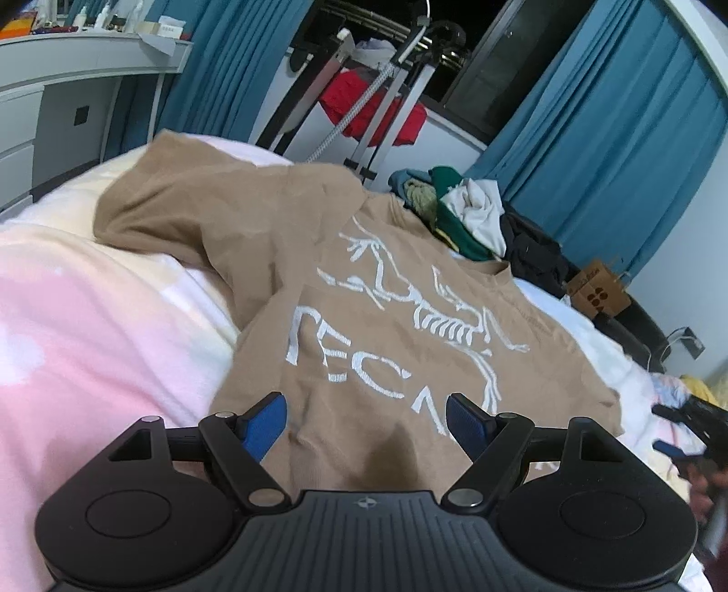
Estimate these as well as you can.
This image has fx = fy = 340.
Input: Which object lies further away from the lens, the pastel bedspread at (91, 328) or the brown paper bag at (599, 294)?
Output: brown paper bag
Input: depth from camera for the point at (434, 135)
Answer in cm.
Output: 143.0
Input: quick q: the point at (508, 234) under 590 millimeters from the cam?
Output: Nope
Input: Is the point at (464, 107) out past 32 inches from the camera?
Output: Yep
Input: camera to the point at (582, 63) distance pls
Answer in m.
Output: 1.034
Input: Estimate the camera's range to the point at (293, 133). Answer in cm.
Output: 103.5
